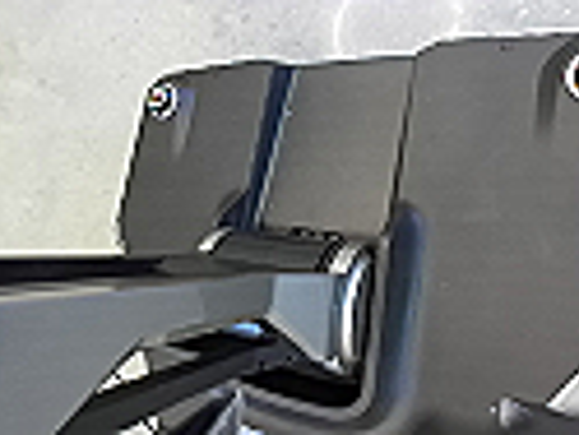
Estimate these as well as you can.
closer: pixel 354,25 or pixel 155,289 = pixel 155,289
nearer to lens (pixel 53,372 / pixel 169,173) = pixel 53,372
camera depth of pixel 11,349 (centimetres) = 15
camera range to pixel 16,34 (centimetres) = 131
depth at pixel 562,275 (centimetres) = 35
